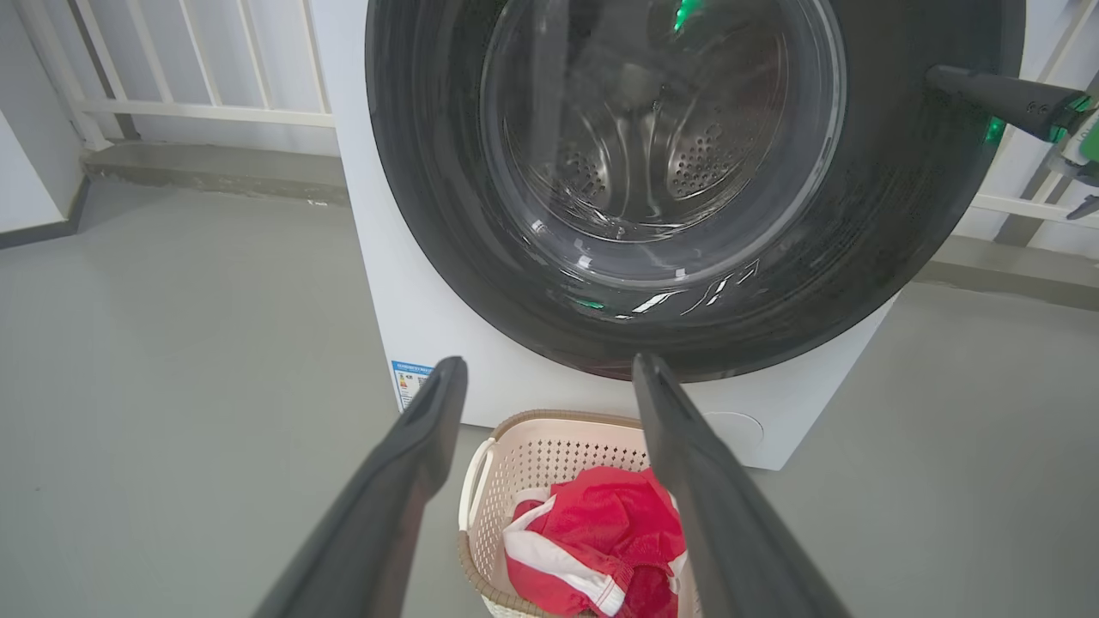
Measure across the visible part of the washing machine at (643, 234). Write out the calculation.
Actual span: about 56.9 cm
Endpoints: (359, 234), (947, 234)
Span in the image = 947 - 359 = 588 px
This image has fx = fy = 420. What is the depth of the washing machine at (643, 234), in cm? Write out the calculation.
Depth = focal length * actual span / span in the image = 420 * 56.9 / 588 = 40.6 cm
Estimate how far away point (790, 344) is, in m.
0.425
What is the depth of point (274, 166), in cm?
133.7
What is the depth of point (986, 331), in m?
1.009
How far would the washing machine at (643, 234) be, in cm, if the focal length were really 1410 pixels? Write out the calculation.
Depth = focal length * actual span / span in the image = 1410 * 56.9 / 588 = 136.4 cm
